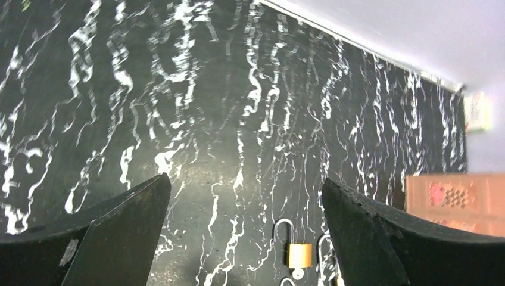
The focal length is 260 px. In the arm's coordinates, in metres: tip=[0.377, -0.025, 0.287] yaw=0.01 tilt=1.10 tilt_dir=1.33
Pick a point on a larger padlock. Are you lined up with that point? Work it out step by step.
Larger padlock: at (323, 238)
Spot straight below the gripper: (166, 183)
Error right in the picture ≈ 0.294 m
Error up in the picture ≈ -0.101 m
Picture right, in the arm's axes = (cos(yaw), sin(yaw)) = (cos(0.01), sin(0.01)) = (1.000, 0.010)
Picture up, in the arm's axes = (-sin(yaw), cos(yaw)) = (-0.010, 1.000)
Move = error right · picture right + error up · picture up = 0.294 · (1.000, 0.010) + (-0.101) · (-0.010, 1.000) = (0.295, -0.098) m
New position = tip + move = (0.377, -0.025) + (0.295, -0.098) = (0.672, -0.123) m
Length of the move = √(0.295² + (-0.098)²) = 0.311 m
Lined up (within 0.02 m)? 0.311 ≥ 0.02, so no
